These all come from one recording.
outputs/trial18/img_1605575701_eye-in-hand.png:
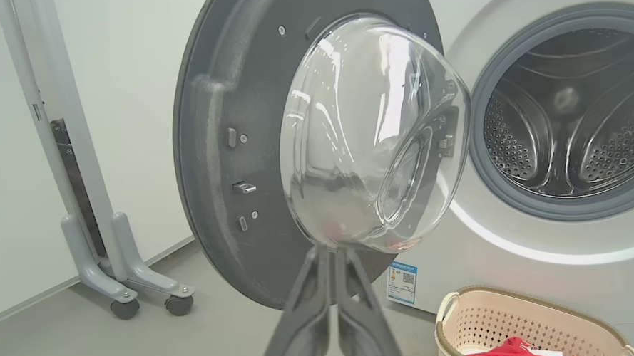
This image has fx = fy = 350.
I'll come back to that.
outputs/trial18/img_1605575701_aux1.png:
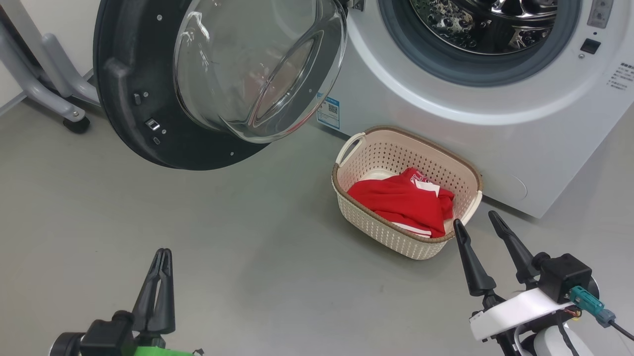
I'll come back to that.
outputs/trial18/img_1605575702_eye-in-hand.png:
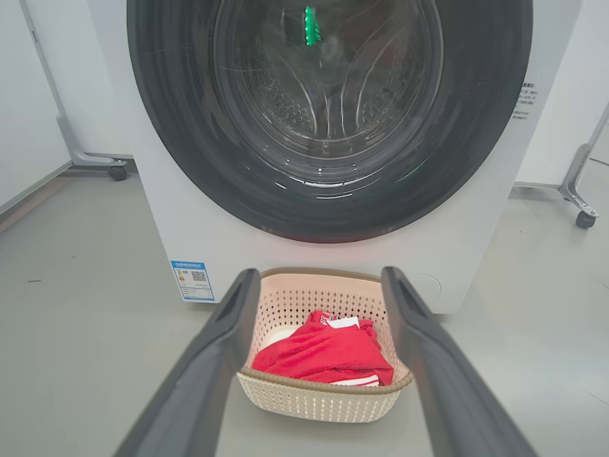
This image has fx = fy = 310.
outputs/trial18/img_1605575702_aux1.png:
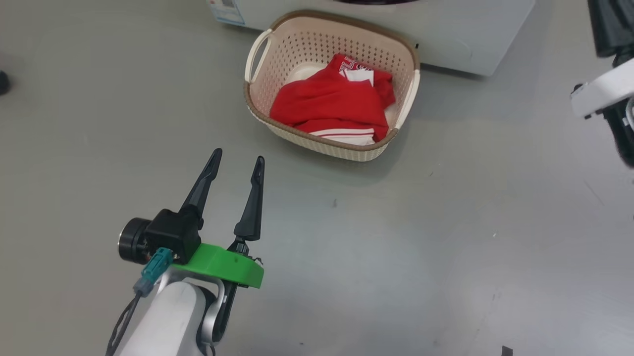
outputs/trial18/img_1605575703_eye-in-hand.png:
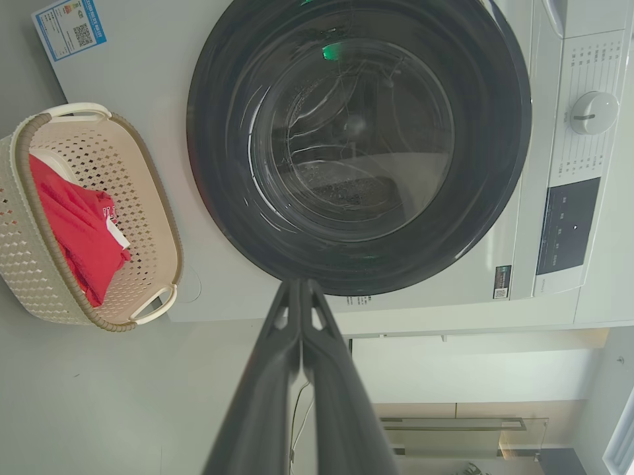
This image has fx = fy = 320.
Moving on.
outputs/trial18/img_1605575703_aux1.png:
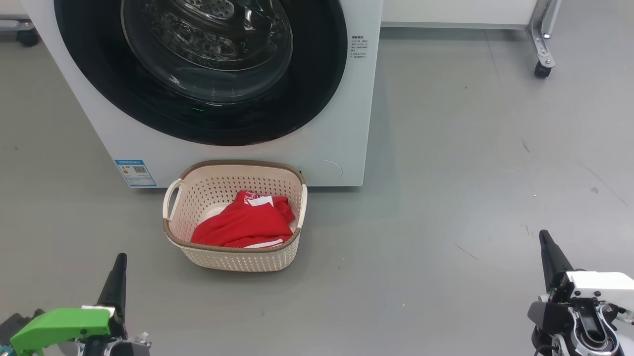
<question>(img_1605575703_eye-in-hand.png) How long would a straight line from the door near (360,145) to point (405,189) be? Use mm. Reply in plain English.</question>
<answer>Around 101mm, point to point.</answer>
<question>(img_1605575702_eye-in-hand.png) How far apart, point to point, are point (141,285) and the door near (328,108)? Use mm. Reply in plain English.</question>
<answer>About 569mm apart.</answer>
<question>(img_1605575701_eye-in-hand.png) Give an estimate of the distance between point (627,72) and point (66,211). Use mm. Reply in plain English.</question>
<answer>I'd say 1114mm.</answer>
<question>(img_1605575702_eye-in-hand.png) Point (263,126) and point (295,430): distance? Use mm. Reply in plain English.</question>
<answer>They're about 452mm apart.</answer>
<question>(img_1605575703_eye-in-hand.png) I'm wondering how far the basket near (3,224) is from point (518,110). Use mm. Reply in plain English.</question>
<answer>About 611mm, straight-line.</answer>
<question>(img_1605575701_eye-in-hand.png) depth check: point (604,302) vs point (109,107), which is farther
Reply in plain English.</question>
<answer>It's point (109,107).</answer>
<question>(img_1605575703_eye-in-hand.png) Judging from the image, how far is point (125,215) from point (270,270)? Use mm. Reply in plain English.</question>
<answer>About 255mm apart.</answer>
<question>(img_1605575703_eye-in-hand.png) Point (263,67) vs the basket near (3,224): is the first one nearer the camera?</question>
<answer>No</answer>
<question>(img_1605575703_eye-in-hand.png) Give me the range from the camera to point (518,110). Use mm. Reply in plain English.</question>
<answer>Depth: 419mm.</answer>
